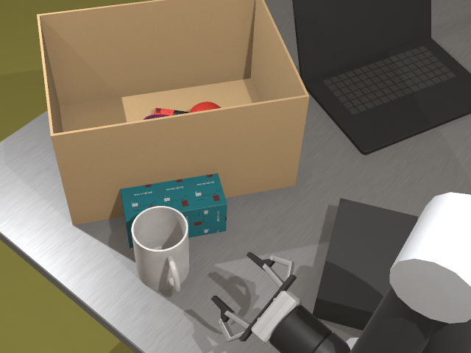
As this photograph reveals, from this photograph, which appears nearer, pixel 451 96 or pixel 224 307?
pixel 224 307

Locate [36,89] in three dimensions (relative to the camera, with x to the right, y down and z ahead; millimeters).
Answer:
(-740, -324, 2545)

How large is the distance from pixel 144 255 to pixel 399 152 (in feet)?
1.82

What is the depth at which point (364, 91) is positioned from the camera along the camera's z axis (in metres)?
1.40

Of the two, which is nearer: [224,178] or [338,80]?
[224,178]

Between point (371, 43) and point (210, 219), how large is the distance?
0.58 meters

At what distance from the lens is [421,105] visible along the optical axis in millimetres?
1376

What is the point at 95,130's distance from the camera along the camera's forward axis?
101.6 cm

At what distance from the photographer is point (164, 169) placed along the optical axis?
1121mm

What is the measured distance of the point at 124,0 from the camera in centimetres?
292.2

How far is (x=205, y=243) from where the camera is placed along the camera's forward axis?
1.15 metres

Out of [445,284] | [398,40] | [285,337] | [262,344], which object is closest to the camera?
[445,284]

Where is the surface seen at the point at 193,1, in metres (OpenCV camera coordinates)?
(-0.077, -0.319, 1.245)

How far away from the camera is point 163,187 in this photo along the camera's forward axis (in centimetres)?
113.1

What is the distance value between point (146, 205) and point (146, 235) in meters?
0.05

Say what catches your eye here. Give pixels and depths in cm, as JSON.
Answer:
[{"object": "mug", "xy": [161, 235], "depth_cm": 112.0}]

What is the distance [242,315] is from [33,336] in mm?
1032

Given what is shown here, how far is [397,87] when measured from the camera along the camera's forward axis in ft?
4.62
